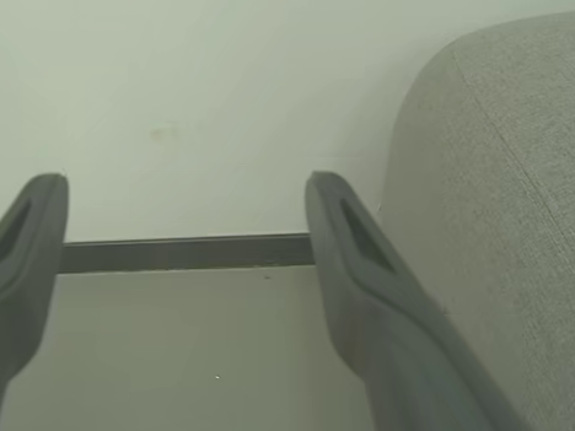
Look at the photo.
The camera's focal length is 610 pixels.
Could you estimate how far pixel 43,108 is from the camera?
60.3cm
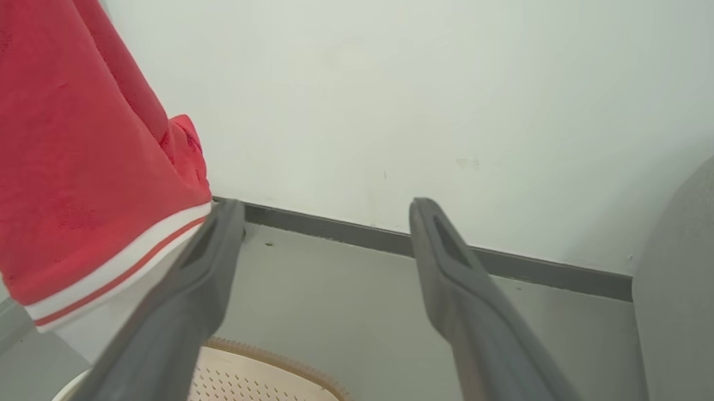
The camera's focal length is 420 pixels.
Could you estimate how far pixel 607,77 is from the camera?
46.8cm
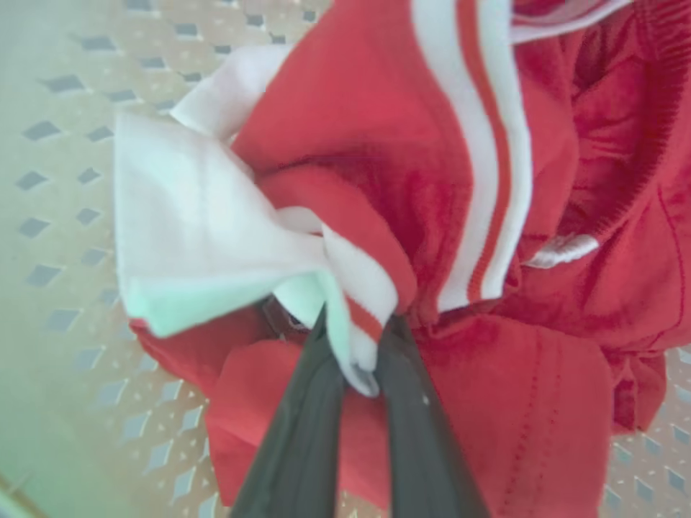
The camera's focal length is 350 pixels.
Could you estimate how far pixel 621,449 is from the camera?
13.0cm
